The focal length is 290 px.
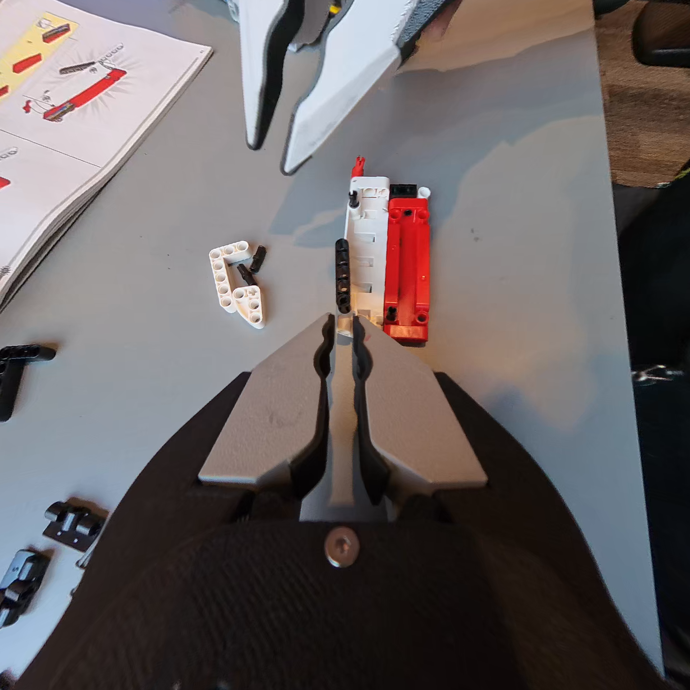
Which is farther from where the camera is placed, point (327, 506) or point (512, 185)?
point (512, 185)

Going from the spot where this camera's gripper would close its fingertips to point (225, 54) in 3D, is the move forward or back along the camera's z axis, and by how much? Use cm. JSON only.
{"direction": "forward", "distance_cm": 7.7}

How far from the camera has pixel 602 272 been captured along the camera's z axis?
16.6 cm

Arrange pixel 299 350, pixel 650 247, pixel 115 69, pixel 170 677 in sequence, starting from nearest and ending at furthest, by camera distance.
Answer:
pixel 170 677 → pixel 299 350 → pixel 650 247 → pixel 115 69

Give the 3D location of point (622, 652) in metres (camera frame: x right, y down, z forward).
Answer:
(0.040, 0.045, 0.042)

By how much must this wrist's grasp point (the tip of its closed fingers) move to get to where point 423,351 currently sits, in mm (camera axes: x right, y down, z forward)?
(43, 18, 4)

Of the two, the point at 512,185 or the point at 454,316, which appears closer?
the point at 454,316

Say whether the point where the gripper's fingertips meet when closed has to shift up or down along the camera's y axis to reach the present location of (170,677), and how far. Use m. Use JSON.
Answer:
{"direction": "down", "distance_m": 0.058}

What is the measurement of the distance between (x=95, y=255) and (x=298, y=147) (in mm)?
146

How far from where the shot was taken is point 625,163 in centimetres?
101.2

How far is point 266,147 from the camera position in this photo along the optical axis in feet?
0.66

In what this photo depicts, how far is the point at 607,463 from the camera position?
0.14 m

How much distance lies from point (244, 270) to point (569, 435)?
192 millimetres

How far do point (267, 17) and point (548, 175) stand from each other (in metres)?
0.18

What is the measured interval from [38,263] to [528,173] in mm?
313

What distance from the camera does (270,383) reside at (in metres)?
0.09

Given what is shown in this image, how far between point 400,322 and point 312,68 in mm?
217

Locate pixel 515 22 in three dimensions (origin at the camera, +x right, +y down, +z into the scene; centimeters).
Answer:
(13.5, -25.5, 22.9)

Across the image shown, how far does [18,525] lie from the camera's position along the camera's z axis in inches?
5.42

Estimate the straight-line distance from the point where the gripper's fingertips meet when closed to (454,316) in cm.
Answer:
6.2

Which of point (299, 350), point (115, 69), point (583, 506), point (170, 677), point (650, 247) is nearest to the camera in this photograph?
point (170, 677)

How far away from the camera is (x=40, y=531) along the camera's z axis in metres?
0.14

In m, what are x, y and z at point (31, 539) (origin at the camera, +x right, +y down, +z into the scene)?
(-0.147, 0.091, 0.136)

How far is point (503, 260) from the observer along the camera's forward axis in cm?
17.1

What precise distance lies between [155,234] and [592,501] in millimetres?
278

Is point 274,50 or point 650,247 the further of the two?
point 650,247

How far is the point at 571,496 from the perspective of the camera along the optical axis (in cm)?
13.4
